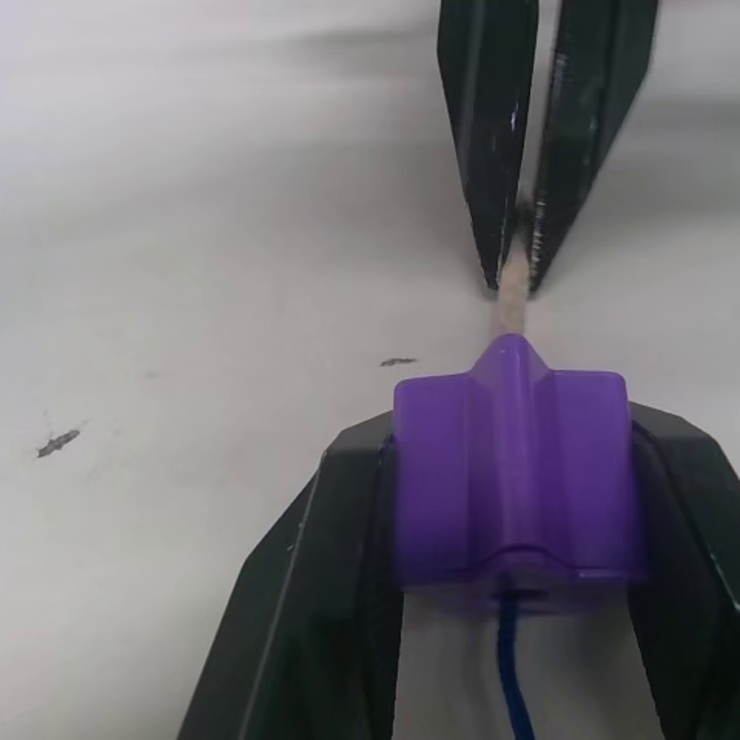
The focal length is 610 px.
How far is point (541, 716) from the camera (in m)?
0.080
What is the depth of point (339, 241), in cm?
12.3
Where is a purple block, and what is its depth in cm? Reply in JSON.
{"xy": [517, 500], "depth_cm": 6.7}
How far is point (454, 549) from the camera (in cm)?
7.1
